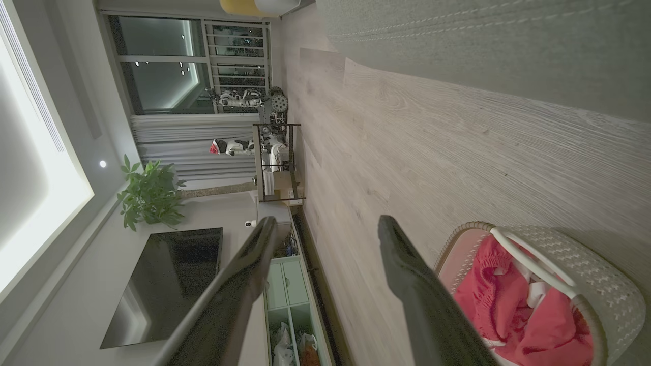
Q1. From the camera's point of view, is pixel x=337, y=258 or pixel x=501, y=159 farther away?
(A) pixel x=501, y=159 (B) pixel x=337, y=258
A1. B

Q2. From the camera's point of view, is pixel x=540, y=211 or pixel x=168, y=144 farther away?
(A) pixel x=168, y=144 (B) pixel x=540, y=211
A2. A

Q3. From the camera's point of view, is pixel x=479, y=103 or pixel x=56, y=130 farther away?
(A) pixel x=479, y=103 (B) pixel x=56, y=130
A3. B

